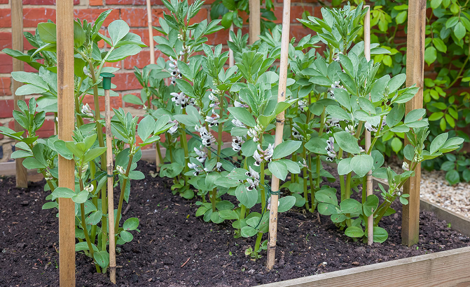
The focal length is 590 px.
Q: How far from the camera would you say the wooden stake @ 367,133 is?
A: That's 66.1 inches.
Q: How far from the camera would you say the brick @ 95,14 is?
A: That's 92.1 inches.
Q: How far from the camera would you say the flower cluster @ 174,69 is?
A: That's 73.1 inches.
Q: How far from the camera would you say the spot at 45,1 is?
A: That's 89.2 inches.
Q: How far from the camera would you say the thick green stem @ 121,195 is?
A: That's 59.6 inches.
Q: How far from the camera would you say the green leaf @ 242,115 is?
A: That's 58.0 inches.
